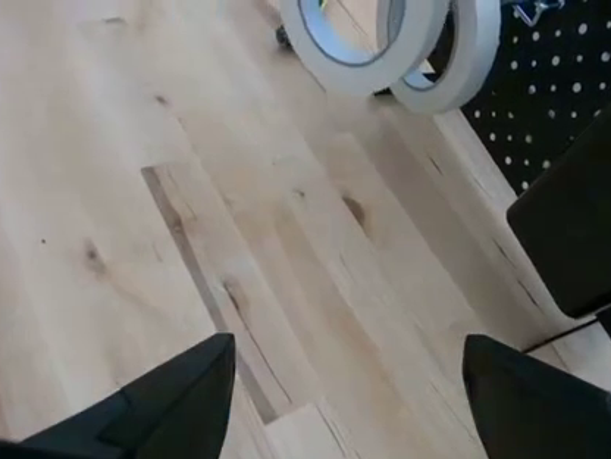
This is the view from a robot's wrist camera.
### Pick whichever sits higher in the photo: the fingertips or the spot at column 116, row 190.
the spot at column 116, row 190

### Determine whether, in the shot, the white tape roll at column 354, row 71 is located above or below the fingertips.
above

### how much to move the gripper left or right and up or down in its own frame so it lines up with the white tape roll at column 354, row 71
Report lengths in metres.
0.026 metres to the right / 0.068 metres up

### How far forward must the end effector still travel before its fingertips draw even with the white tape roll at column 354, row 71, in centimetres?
approx. 29.7 centimetres

